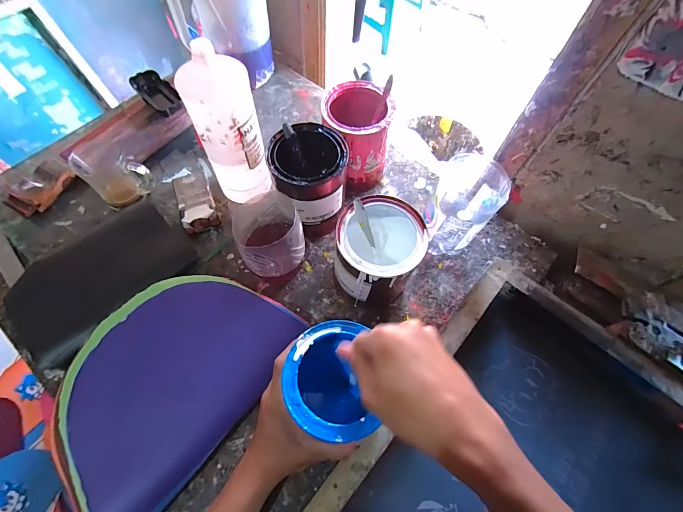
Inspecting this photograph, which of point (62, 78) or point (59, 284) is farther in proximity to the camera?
point (62, 78)

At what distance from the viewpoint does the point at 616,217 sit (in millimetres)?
521

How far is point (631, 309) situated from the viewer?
1.642ft

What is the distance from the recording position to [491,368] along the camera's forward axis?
17.96 inches

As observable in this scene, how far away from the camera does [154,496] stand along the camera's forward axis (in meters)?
0.379

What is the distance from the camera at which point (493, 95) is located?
1775mm

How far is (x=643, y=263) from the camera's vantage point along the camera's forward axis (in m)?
0.538

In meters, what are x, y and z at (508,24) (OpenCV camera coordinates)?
(0.972, -1.344, 1.936)

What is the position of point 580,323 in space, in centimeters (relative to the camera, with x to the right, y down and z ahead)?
(33.3, 9.4, 46.5)

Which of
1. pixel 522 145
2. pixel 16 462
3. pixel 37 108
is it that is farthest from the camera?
pixel 37 108

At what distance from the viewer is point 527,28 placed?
1.920 metres

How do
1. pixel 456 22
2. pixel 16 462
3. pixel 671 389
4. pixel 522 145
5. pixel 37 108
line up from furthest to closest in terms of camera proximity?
pixel 456 22 > pixel 37 108 > pixel 16 462 > pixel 522 145 > pixel 671 389

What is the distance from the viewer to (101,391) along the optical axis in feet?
1.352

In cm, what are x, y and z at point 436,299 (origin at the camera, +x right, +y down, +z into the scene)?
(14.5, 6.6, 50.8)

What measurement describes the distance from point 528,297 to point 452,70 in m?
1.772

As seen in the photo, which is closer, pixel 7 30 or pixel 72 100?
pixel 7 30

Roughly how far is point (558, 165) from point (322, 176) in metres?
0.383

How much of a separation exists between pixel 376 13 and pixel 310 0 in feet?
5.409

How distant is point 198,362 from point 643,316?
64.2 cm

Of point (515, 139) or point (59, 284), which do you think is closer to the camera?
point (59, 284)

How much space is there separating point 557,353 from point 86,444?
1.993 ft

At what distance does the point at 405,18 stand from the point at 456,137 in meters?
1.157

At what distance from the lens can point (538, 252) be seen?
55.6 cm
